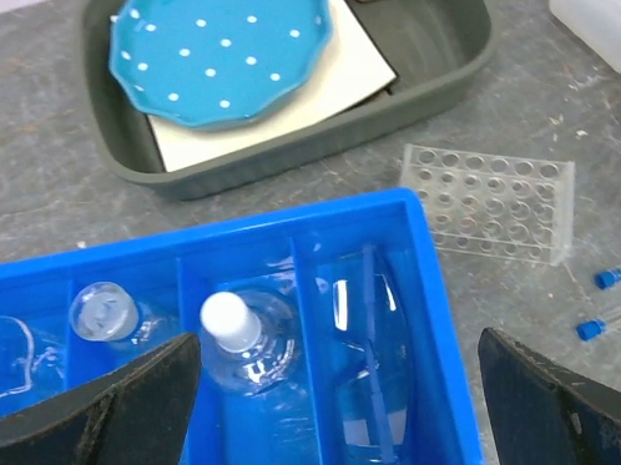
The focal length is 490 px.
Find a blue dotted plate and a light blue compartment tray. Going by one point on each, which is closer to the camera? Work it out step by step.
Blue dotted plate: pixel (206, 54), depth ≈ 42.9 cm
Light blue compartment tray: pixel (272, 446), depth ≈ 35.5 cm
Comparison: 35.5 < 42.9
Answer: light blue compartment tray
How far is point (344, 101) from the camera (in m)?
0.415
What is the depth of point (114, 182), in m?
0.454
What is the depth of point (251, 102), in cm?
40.7
